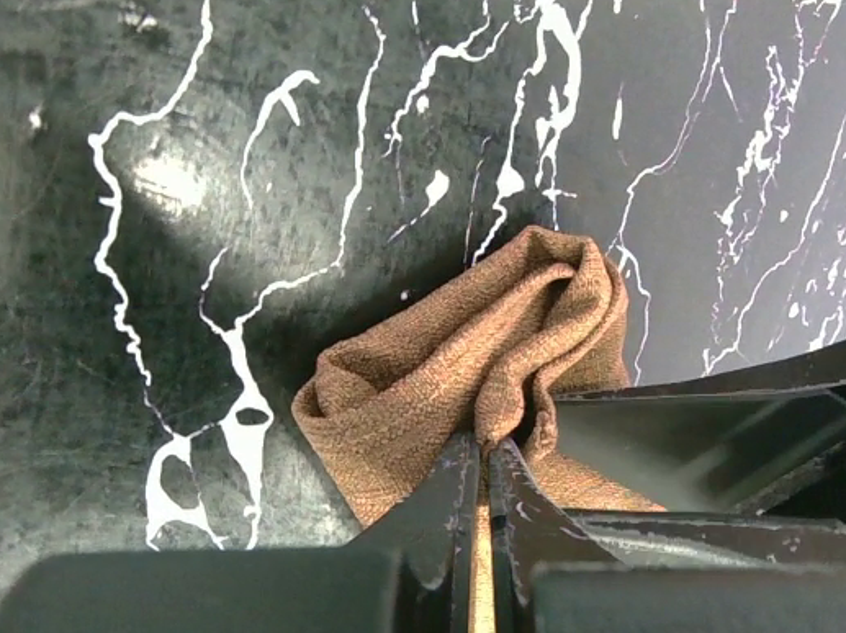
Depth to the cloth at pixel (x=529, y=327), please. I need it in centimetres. 15.4
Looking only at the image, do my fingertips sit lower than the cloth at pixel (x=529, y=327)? yes
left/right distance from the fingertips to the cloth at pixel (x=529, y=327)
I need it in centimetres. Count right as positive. +1.0
